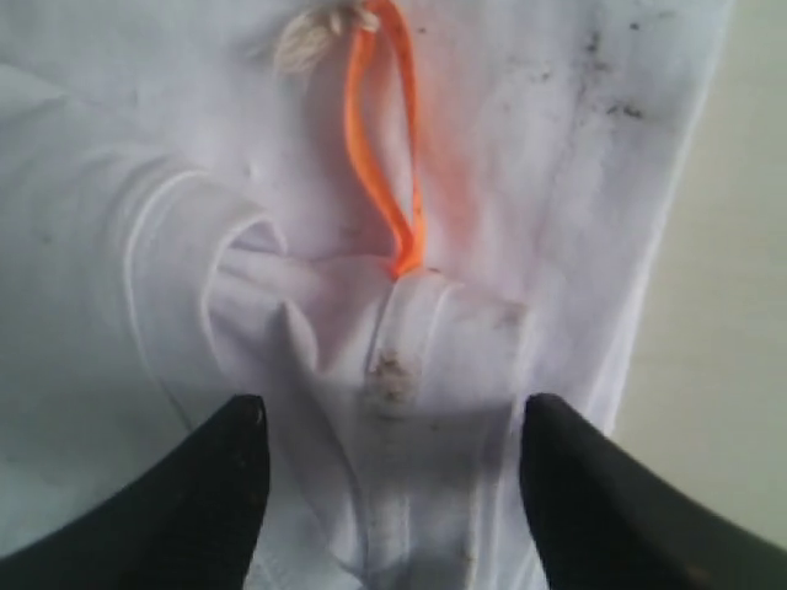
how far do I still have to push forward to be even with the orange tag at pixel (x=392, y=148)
0.025 metres.
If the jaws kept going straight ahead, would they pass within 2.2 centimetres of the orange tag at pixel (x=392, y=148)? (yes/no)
No.
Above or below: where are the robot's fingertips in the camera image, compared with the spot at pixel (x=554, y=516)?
Above.
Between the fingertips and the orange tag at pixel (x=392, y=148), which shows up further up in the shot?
The orange tag at pixel (x=392, y=148).
